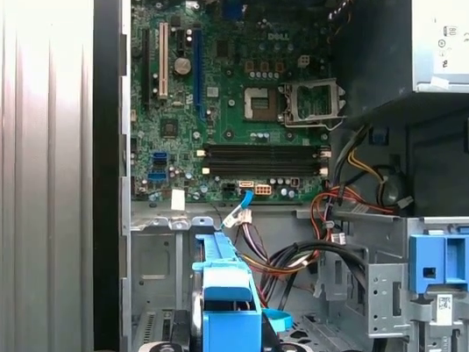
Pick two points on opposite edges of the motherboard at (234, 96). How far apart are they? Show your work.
Physical size ≈ 22.6 cm
Endpoints: (234, 201), (235, 17)
Size in the image = √((235 − 234)² + (201 − 17)²) = 184 px
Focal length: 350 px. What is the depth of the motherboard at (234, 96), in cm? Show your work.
Distance from the camera = focal length × physical size / size in the image = 350 × 22.6 / 184 = 43.0 cm
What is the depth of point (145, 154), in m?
0.416
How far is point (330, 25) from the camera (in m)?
0.425
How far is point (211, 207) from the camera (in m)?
0.427
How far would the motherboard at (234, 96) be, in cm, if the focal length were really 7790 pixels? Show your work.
Distance from the camera = focal length × physical size / size in the image = 7790 × 22.6 / 184 = 956.8 cm
